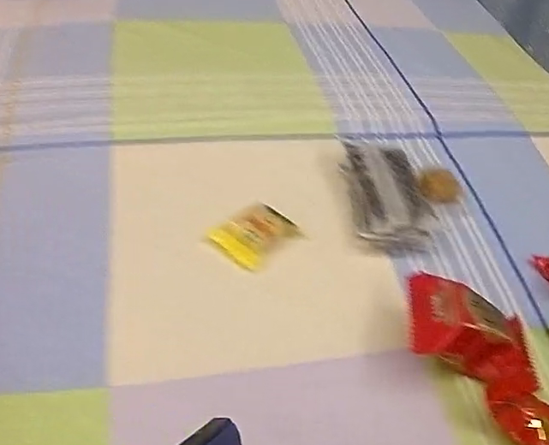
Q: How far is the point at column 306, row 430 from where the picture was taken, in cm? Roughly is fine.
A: The depth is 26 centimetres.
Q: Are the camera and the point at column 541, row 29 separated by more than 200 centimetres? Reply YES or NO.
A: NO
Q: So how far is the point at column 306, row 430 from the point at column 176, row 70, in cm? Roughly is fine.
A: approx 30 centimetres
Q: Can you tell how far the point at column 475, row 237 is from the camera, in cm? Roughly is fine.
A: About 36 centimetres.
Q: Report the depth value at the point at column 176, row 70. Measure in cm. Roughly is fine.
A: About 46 centimetres from the camera.
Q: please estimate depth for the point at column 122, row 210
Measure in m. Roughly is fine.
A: 0.35 metres from the camera.
